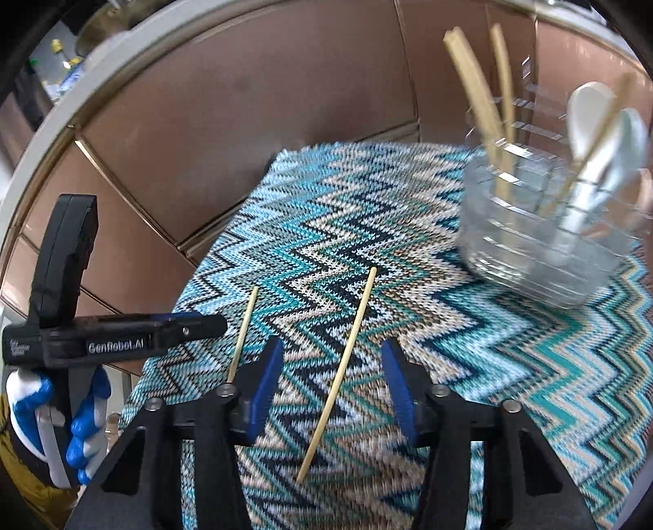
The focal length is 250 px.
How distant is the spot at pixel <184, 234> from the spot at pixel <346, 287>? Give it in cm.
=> 36.6 cm.
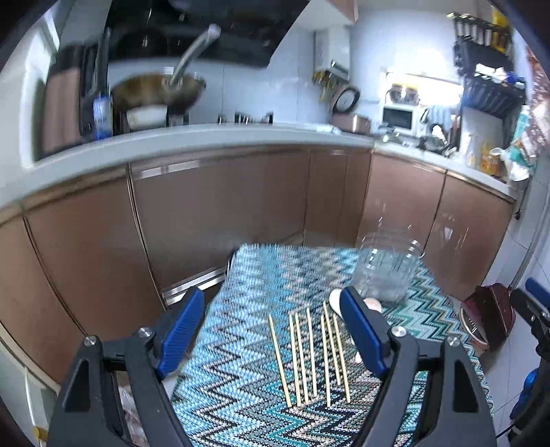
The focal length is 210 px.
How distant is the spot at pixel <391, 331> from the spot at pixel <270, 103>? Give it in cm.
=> 134.5 cm.
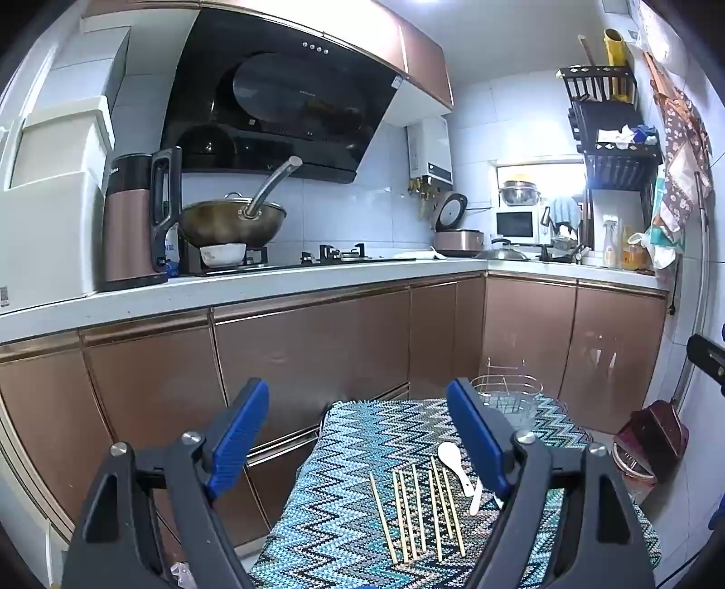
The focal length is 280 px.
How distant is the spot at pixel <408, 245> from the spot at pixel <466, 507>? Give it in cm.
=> 151.9 cm.
